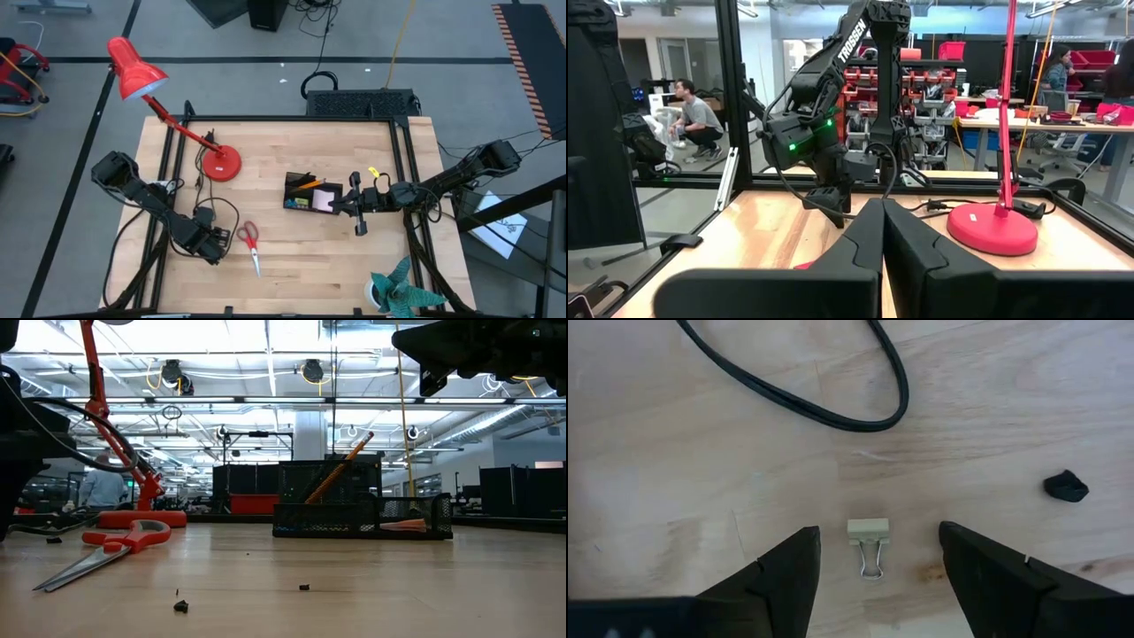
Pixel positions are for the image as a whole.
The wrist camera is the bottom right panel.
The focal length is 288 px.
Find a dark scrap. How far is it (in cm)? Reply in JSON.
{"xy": [1066, 485], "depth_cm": 10.1}
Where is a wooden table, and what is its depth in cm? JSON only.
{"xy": [992, 400], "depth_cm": 10.2}
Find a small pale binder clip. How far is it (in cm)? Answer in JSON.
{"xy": [868, 544], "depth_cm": 11.5}
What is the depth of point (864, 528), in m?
0.113
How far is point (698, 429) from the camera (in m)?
0.117
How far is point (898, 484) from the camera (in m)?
0.110
